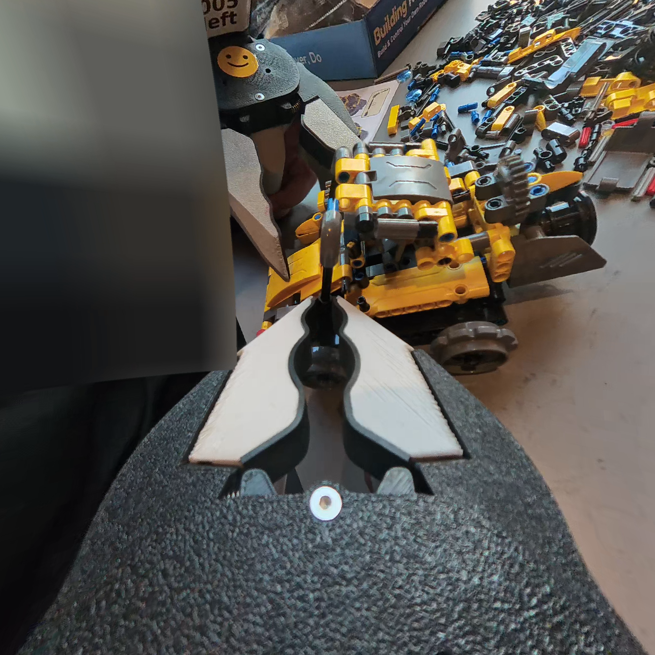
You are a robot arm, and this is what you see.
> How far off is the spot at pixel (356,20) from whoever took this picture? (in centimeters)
31.8 centimeters
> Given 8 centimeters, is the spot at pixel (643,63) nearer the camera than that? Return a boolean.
false
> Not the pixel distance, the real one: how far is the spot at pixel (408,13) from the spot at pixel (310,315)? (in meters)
0.432 meters
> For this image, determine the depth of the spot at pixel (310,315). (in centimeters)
12.0 centimeters
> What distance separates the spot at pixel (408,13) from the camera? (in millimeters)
325 millimeters
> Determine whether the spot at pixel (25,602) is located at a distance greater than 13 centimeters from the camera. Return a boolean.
true
